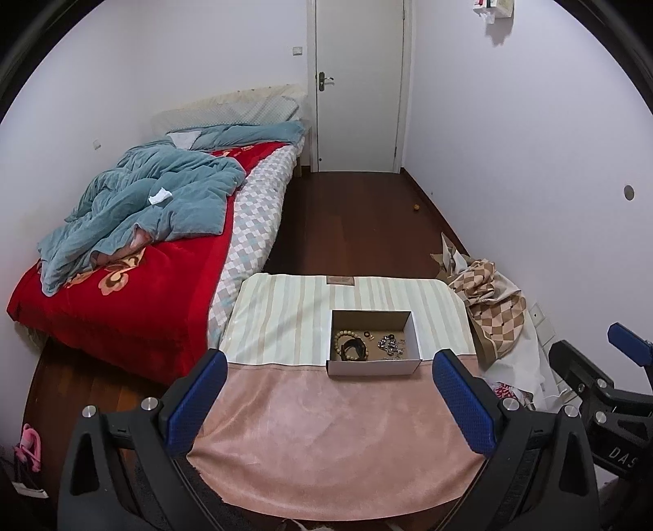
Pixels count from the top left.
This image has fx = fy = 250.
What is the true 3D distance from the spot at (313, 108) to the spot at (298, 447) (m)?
Estimated: 2.453 m.

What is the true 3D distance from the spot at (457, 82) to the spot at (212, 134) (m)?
Estimated: 1.971 m.

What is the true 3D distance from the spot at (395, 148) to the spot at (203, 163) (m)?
Estimated: 1.963 m.

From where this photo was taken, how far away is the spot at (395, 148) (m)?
2.262 m.

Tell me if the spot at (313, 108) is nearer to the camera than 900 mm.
No.

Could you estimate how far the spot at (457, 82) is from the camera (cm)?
108.5 cm, roughly.

